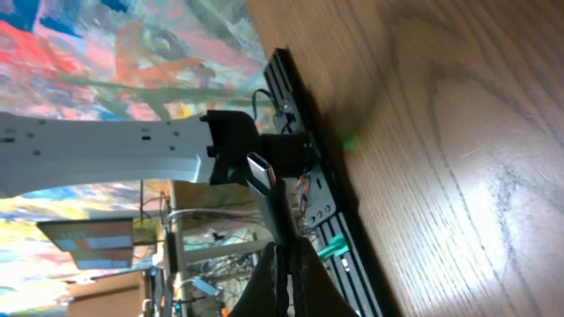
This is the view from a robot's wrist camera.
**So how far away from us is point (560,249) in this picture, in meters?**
0.191 meters

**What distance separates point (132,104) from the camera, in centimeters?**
103.4 centimeters

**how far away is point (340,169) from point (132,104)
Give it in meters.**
0.921 meters

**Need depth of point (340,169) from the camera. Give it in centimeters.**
38.0 centimeters

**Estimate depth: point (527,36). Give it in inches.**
8.0 inches

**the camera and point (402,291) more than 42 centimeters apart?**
No

